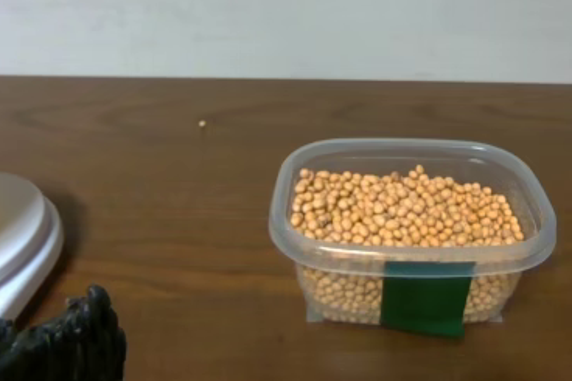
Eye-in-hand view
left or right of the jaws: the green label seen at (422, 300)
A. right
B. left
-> A
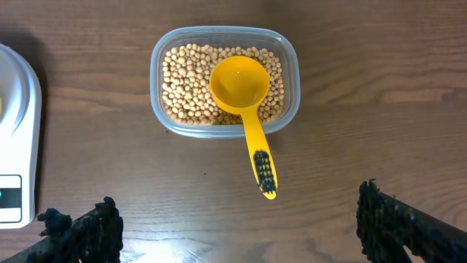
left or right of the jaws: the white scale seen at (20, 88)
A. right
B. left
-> B
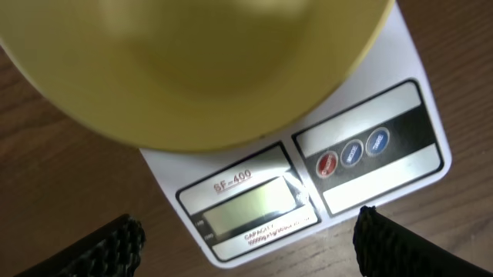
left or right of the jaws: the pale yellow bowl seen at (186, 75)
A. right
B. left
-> B
